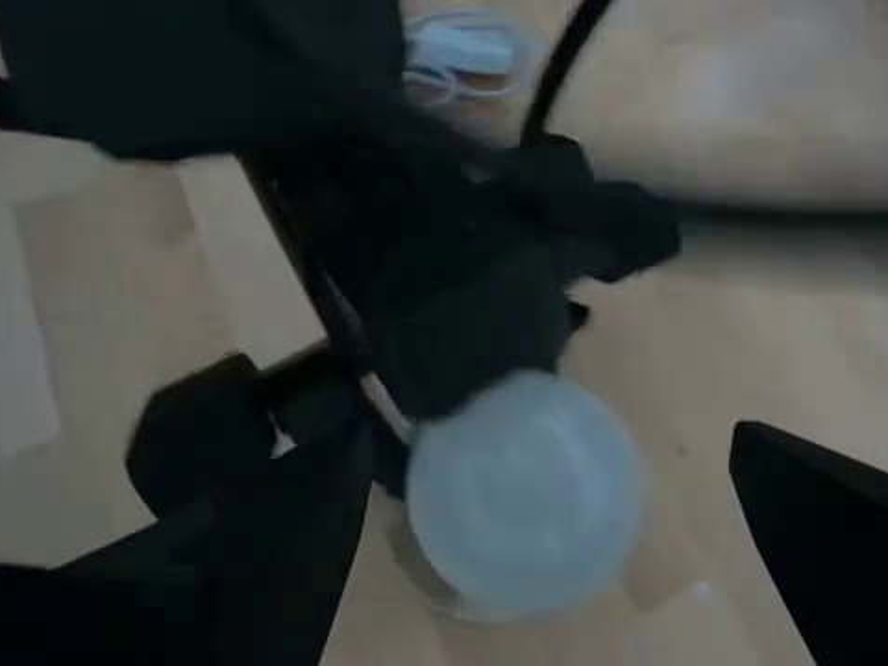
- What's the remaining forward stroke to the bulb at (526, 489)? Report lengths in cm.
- 2.3 centimeters.
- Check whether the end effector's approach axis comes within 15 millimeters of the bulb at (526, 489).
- No.
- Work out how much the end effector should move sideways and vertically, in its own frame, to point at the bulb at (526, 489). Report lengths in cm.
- Left: 0.3 centimeters, down: 2.7 centimeters.
